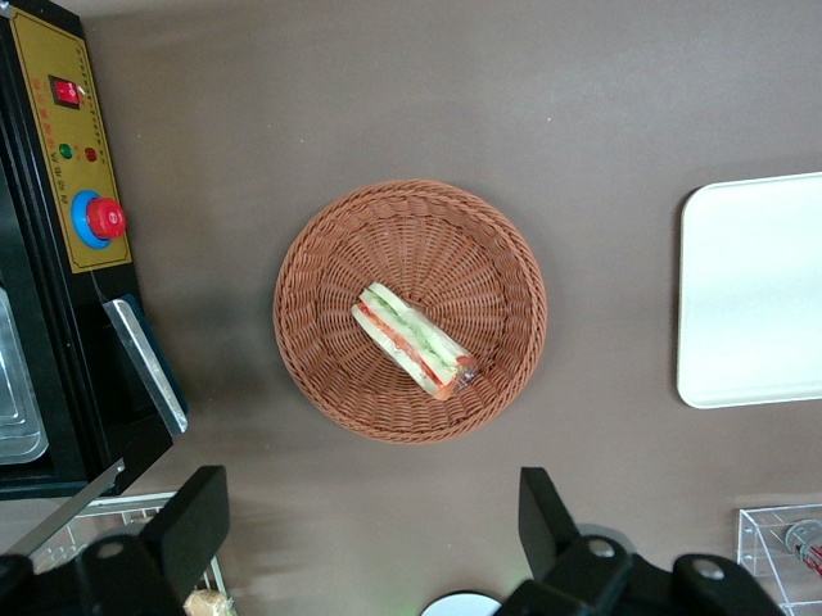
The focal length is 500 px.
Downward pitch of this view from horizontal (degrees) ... 75
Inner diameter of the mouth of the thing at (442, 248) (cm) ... 27.3
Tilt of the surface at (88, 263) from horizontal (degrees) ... 89
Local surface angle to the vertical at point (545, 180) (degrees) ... 90
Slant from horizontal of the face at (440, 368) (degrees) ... 38
